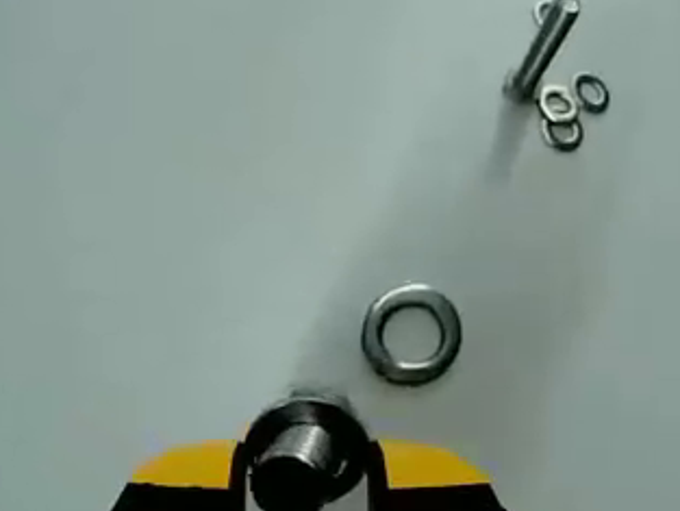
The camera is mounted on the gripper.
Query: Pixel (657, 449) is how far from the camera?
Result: approx. 15.3 cm
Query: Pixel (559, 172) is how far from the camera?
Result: approx. 17.4 cm
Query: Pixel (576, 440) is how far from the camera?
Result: approx. 15.8 cm
